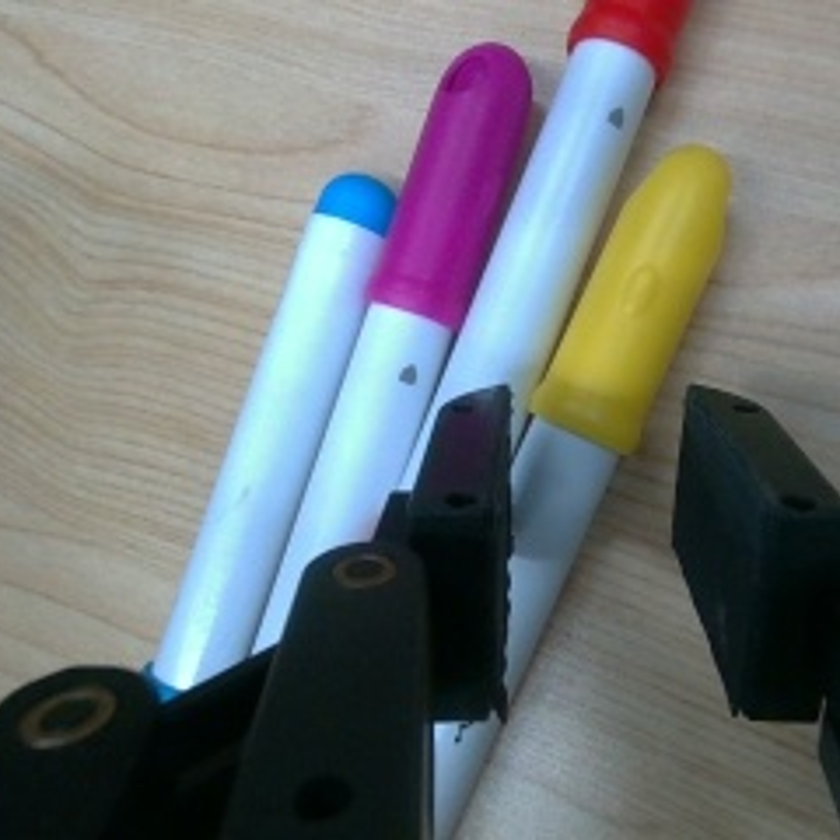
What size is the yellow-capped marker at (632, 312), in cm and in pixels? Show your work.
True size ≈ 4.7 cm
Endpoints: (579, 435), (705, 147)
Size in the image = √((705 − 579)² + (435 − 147)²) = 314 px
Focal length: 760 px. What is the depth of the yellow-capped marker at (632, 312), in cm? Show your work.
Depth = focal length × true size ÷ size in the image = 760 × 4.7 ÷ 314 = 11.4 cm
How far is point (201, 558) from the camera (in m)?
0.125
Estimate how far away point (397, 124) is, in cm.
14.2
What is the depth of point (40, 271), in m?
0.159
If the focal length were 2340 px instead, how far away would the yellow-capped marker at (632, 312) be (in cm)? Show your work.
Depth = focal length × true size ÷ size in the image = 2340 × 4.7 ÷ 314 = 35.0 cm
